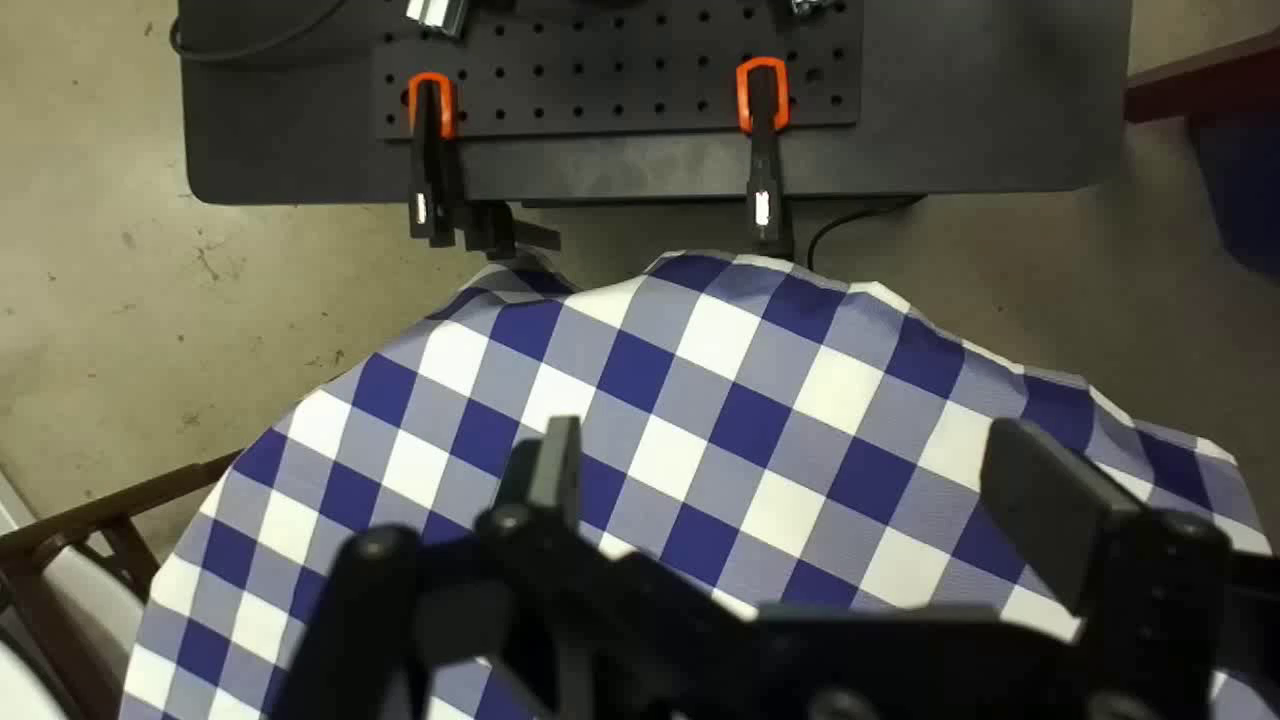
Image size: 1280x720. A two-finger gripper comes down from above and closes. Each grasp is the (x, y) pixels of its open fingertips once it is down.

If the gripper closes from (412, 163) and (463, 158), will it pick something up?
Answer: Yes

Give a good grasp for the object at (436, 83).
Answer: [[395, 146], [485, 149]]

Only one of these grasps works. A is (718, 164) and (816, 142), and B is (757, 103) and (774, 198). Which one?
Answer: A

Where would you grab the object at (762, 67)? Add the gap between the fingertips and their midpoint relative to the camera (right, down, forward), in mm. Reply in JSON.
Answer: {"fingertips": [[732, 154], [803, 144]], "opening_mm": 41, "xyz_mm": [74, -126, 434]}

